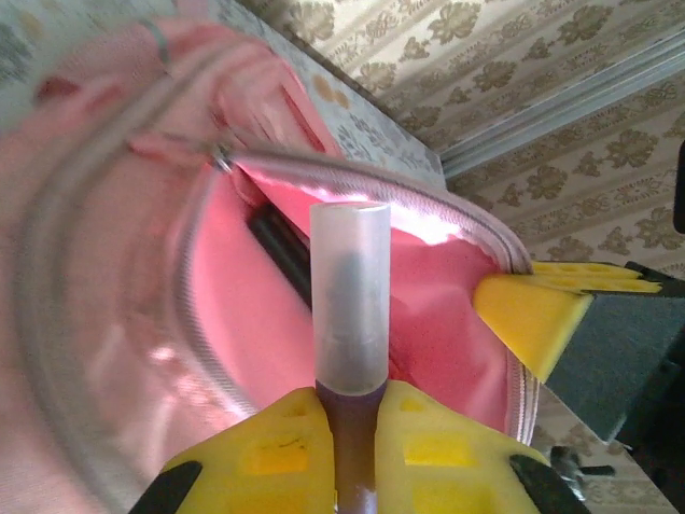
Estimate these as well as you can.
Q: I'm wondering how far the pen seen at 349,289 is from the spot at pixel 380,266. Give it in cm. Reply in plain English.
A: Going straight from the spot at pixel 380,266 to the pen seen at 349,289 covers 0.7 cm.
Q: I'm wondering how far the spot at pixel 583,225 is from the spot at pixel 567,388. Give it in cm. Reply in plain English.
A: Going straight from the spot at pixel 567,388 to the spot at pixel 583,225 covers 63.7 cm.
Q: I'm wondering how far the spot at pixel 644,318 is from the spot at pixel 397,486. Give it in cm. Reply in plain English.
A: Going straight from the spot at pixel 397,486 to the spot at pixel 644,318 covers 12.2 cm.
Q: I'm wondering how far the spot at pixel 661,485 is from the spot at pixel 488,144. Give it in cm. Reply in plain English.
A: Going straight from the spot at pixel 488,144 to the spot at pixel 661,485 covers 74.5 cm.
